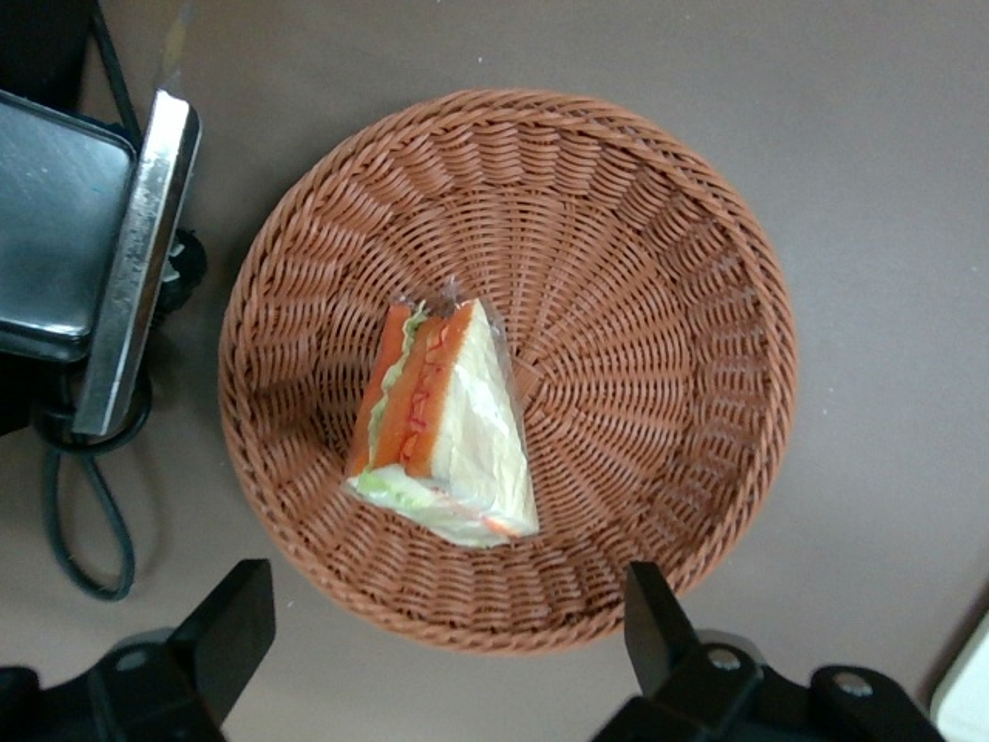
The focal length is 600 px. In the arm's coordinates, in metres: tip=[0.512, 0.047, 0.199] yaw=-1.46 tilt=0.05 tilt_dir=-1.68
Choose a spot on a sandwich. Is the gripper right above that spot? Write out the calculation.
Sandwich: pixel (450, 435)
Where the gripper would land: (457, 478)
Error right in the image ≈ -0.002 m
Error up in the image ≈ 0.015 m
Image right, in the arm's axes = (cos(yaw), sin(yaw)) = (cos(-1.46), sin(-1.46)) = (0.111, -0.994)
Image up, in the arm's axes = (-sin(yaw), cos(yaw)) = (0.994, 0.111)
Move = error right × image right + error up × image up = -0.002 × (0.111, -0.994) + 0.015 × (0.994, 0.111) = (0.015, 0.004) m
New position = tip + move = (0.512, 0.047) + (0.015, 0.004) = (0.527, 0.051) m
Length of the move = √(0.015² + 0.004²) = 0.016 m
Lined up (within 0.02 m)? 0.016 < 0.02, so yes
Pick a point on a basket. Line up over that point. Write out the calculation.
Basket: pixel (680, 309)
Where the gripper would land: (457, 478)
Error right in the image ≈ 0.126 m
Error up in the image ≈ 0.057 m
Image right, in the arm's axes = (cos(yaw), sin(yaw)) = (cos(-1.46), sin(-1.46)) = (0.111, -0.994)
Image up, in the arm's axes = (-sin(yaw), cos(yaw)) = (0.994, 0.111)
Move = error right × image right + error up × image up = 0.126 × (0.111, -0.994) + 0.057 × (0.994, 0.111) = (0.071, -0.119) m
New position = tip + move = (0.512, 0.047) + (0.071, -0.119) = (0.583, -0.072) m
Length of the move = √(0.071² + (-0.119)²) = 0.139 m
Lined up already (within 0.02 m)? 0.139 ≥ 0.02, so no
